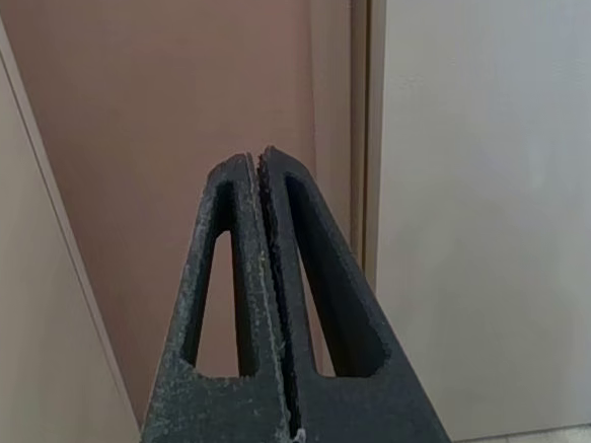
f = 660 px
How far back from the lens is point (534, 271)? 27.1 inches
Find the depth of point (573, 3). 20.4 inches
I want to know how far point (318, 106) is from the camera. 24.9 inches
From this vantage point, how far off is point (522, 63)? 21.4 inches
